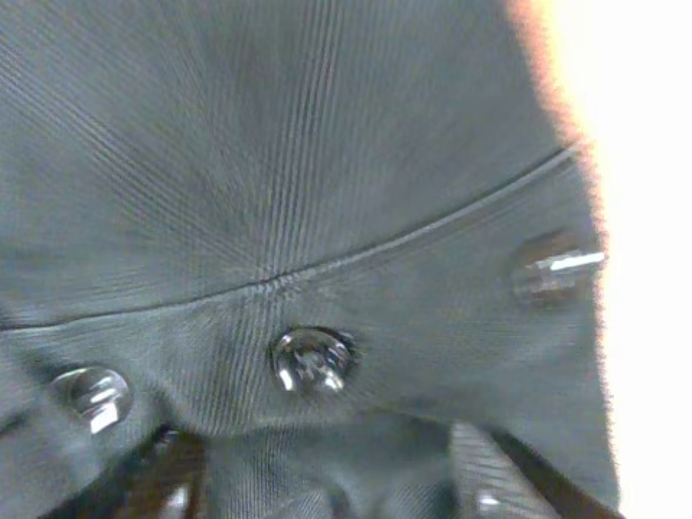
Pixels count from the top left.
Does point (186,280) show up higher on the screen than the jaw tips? Yes
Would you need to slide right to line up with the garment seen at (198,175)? No
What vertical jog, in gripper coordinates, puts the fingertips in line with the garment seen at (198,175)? 3.6 centimeters up
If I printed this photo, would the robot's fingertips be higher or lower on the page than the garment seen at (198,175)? Lower
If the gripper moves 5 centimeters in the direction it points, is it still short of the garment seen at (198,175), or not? Yes
